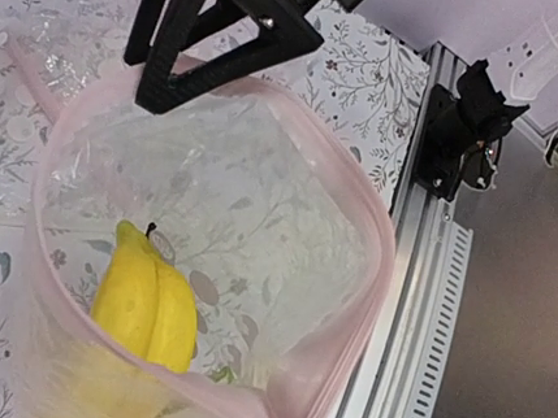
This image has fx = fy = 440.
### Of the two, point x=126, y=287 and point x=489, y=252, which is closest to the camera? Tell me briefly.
The nearer one is point x=126, y=287.

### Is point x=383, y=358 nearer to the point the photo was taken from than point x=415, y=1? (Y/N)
Y.

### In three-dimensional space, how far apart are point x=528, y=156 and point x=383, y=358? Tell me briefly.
Roughly 19.2 inches in a straight line.

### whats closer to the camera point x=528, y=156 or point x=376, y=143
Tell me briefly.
I'd say point x=376, y=143.

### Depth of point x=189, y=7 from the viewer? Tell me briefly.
I'd estimate 6.2 inches.

